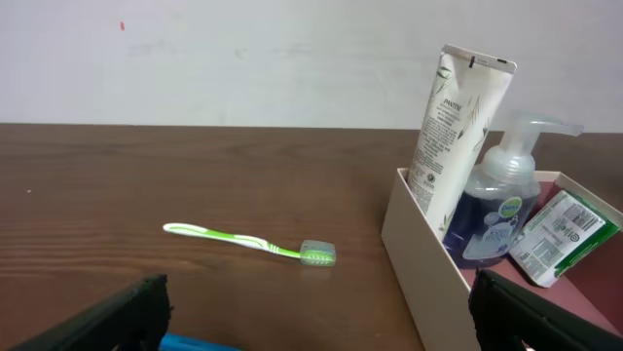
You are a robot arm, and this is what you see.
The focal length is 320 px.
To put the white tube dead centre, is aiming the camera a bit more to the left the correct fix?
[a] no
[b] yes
[a] no
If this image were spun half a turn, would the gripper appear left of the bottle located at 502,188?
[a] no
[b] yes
[a] no
